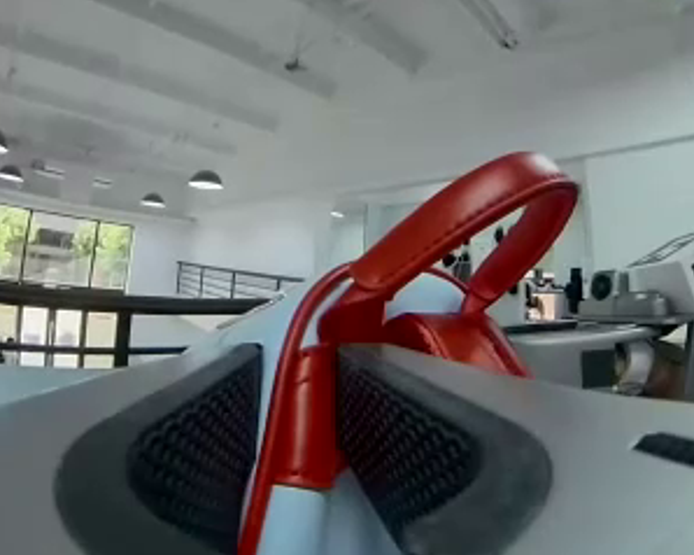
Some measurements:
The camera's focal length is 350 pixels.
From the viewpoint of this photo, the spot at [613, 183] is 2.9 metres away.
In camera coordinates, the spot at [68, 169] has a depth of 6.0 metres.
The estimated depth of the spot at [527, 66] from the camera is 3.3 metres.
